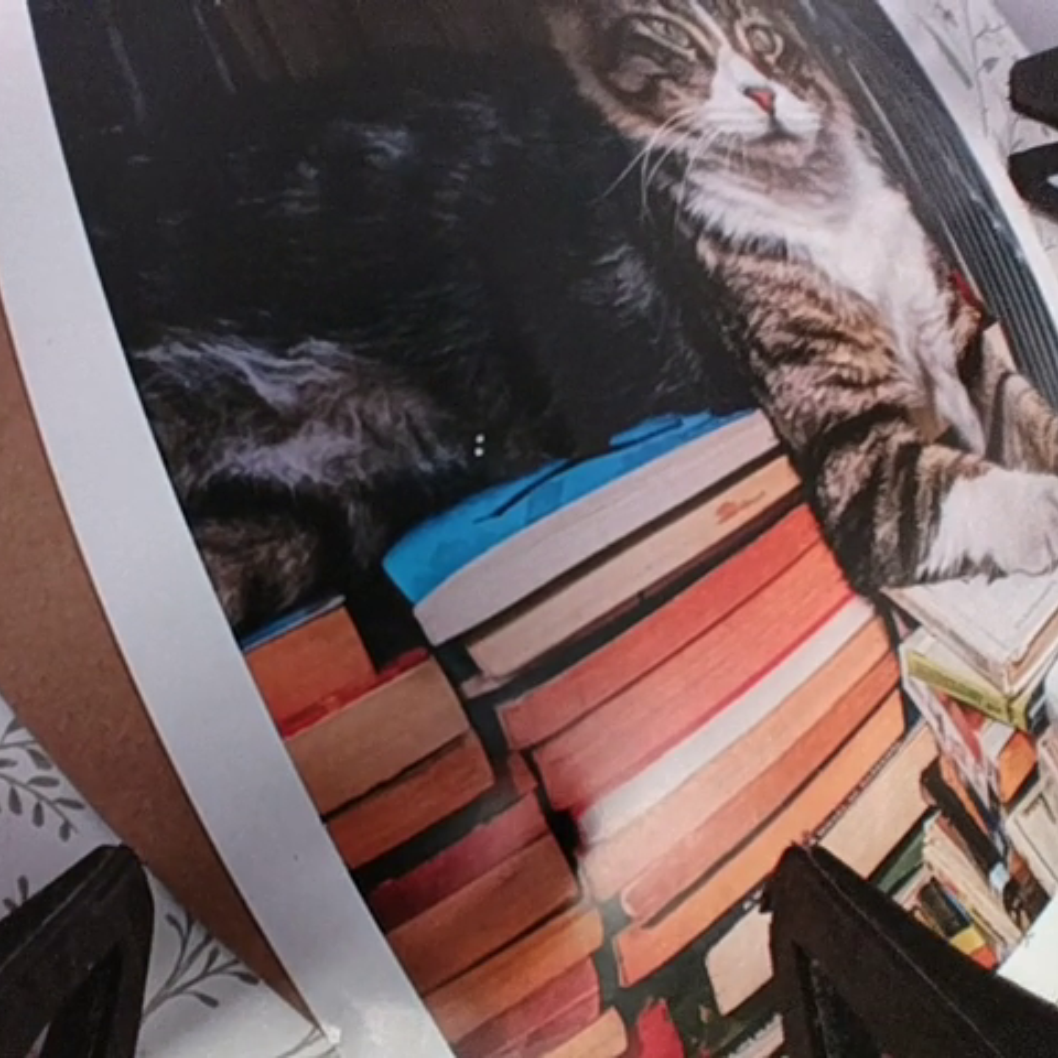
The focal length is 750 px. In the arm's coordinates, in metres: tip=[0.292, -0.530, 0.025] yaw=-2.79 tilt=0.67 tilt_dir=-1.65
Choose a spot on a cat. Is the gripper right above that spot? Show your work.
Cat: at (430, 274)
Spot straight below the gripper: (421, 861)
Offset right in the picture ≈ 0.002 m
Offset up in the picture ≈ 0.097 m
Picture right, in the arm's axes = (cos(yaw), sin(yaw)) = (cos(-2.79), sin(-2.79)) = (-0.939, -0.344)
Picture up, in the arm's axes = (-sin(yaw), cos(yaw)) = (0.344, -0.939)
Move = offset right × picture right + offset up × picture up = 0.002 × (-0.939, -0.344) + 0.097 × (0.344, -0.939) = (0.031, -0.092) m
New position = tip + move = (0.292, -0.530) + (0.031, -0.092) = (0.323, -0.622) m
Length of the move = √(0.031² + (-0.092)²) = 0.097 m
Lined up (within 0.02 m)? 0.097 ≥ 0.02, so no
